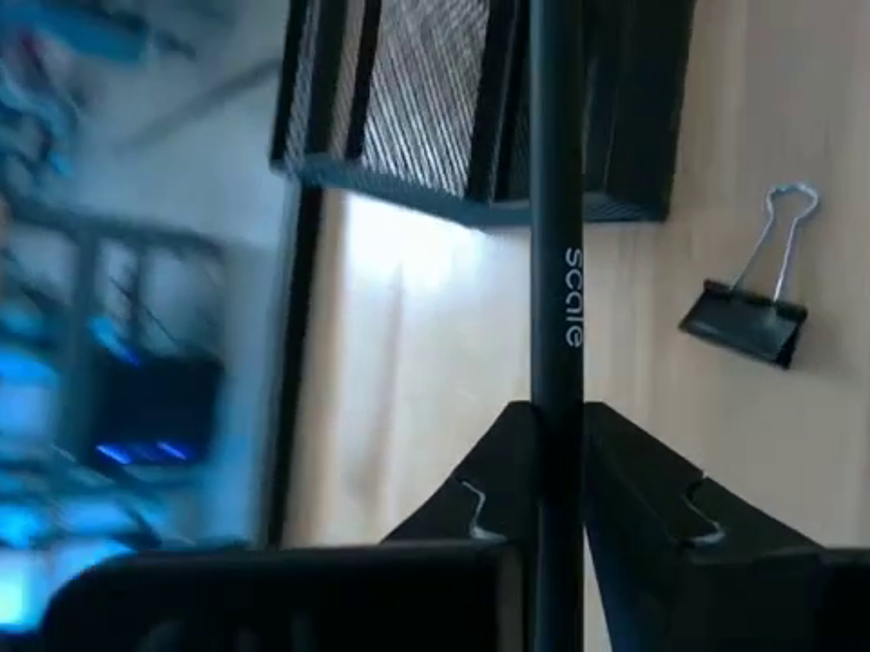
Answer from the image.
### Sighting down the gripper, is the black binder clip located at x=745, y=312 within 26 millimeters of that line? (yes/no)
No.

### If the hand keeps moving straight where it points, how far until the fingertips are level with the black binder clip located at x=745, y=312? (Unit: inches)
~3.5 inches.

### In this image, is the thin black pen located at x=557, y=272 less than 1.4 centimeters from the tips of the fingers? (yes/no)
No.

